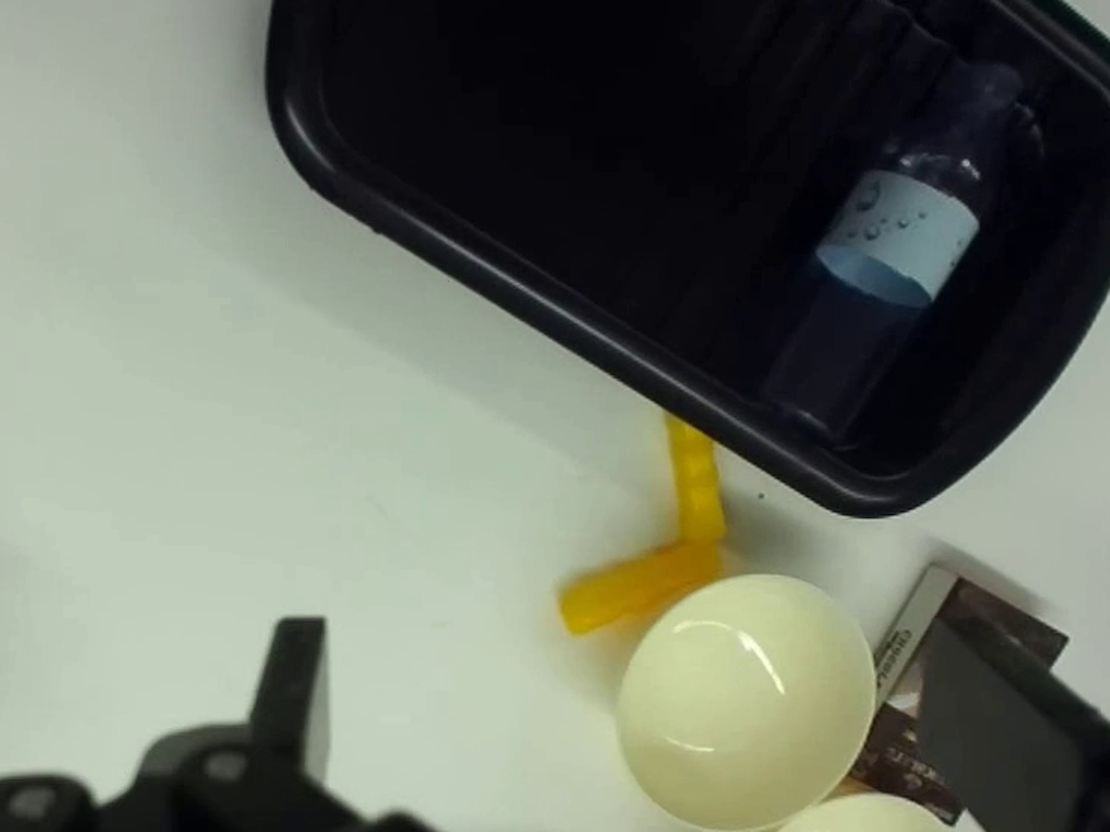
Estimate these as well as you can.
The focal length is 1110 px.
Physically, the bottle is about 11.8cm in length.
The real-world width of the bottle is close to 3.4cm.
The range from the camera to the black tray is 32.4cm.
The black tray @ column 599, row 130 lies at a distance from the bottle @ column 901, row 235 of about 9.0cm.
